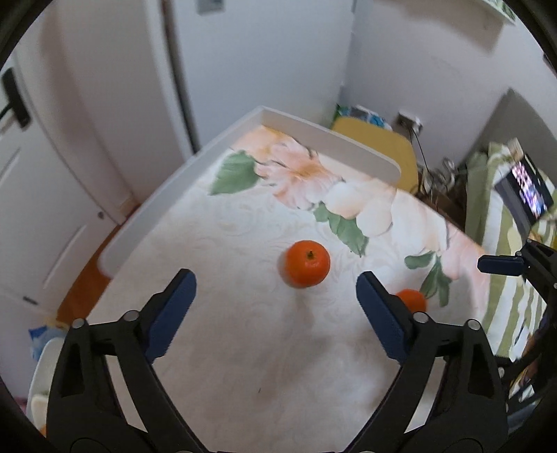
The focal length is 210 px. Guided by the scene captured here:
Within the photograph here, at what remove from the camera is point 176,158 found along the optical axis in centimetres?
30.5

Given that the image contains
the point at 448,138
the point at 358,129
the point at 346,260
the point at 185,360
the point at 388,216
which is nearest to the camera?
the point at 185,360

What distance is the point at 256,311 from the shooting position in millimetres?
165

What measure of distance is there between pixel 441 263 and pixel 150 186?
0.730m

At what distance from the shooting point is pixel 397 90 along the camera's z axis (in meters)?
0.932

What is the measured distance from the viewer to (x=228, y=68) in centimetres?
26.1

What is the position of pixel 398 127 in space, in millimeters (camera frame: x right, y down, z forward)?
(722, -514, 1056)

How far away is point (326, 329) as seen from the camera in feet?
0.514

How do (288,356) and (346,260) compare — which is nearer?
(288,356)

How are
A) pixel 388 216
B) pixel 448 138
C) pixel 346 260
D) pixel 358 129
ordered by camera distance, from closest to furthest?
pixel 346 260 → pixel 388 216 → pixel 358 129 → pixel 448 138

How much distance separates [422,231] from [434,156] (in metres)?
1.248

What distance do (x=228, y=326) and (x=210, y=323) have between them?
0.053ft

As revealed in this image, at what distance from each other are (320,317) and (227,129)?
0.316 meters

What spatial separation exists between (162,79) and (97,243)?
1184 mm

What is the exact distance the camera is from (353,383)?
12.8 centimetres

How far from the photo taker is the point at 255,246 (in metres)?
0.197

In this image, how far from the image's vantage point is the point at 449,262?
186mm

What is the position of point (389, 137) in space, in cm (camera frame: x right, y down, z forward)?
(50.6, -34.3, 82.7)

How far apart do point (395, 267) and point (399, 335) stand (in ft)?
0.476

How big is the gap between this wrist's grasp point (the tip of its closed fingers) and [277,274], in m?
0.056

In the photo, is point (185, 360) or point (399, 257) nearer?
point (185, 360)

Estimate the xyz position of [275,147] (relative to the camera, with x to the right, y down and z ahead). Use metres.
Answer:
(-0.002, -0.084, 0.265)

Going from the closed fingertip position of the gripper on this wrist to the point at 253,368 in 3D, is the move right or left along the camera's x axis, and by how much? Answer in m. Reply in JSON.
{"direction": "left", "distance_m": 0.019}

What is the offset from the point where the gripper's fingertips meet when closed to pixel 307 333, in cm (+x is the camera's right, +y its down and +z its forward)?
(2.5, 6.4, 2.5)

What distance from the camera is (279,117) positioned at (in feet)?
0.843

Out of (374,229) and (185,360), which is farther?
(374,229)

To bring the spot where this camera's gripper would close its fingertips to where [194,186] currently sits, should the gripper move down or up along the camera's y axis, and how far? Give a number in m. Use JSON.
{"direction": "up", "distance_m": 0.064}
